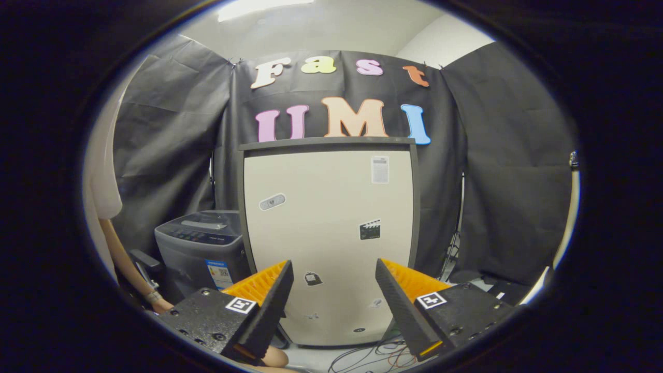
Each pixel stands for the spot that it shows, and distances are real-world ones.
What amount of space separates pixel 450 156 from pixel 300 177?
94.0cm

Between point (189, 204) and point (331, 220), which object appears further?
point (189, 204)

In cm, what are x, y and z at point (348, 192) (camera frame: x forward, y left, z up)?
(30.7, -2.5, 0.2)

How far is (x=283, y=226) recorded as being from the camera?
0.977 feet

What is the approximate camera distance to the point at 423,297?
7.0 centimetres

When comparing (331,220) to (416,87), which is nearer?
(331,220)

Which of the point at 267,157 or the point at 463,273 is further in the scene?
the point at 463,273

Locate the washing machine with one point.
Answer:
[199,248]

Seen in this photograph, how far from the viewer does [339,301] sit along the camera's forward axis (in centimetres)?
30.6

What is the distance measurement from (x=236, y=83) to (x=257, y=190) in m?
1.056

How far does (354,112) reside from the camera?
0.790 m

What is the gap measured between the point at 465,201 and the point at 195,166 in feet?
5.131

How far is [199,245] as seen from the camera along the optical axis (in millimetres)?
290

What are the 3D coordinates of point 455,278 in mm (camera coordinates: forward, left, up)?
(791, -820, -665)

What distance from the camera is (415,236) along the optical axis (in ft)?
1.058

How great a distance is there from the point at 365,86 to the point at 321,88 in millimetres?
256

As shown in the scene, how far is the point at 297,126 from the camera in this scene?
78.2 centimetres

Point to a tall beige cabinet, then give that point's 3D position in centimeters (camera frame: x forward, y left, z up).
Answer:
[332,232], at (30.6, 0.5, -8.4)

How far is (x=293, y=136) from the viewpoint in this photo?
78.5 cm
